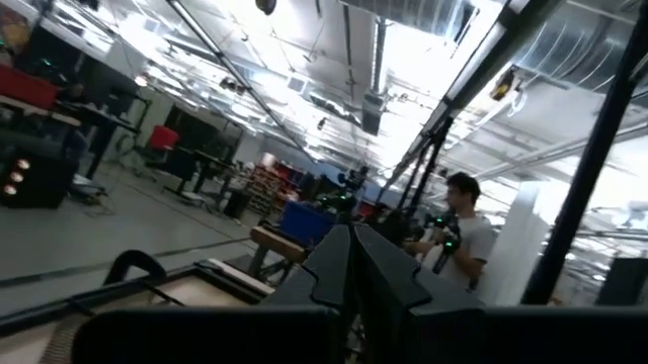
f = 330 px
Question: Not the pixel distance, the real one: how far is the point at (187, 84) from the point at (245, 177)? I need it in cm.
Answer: 193.6 centimeters

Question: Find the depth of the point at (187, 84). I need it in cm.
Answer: 577.8 centimeters

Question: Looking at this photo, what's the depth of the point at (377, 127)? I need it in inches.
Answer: 222.3 inches

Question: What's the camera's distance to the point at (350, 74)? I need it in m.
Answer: 4.949 meters

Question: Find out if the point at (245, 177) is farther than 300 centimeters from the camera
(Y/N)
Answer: Y

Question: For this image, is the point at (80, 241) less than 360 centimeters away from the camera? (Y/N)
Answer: Y

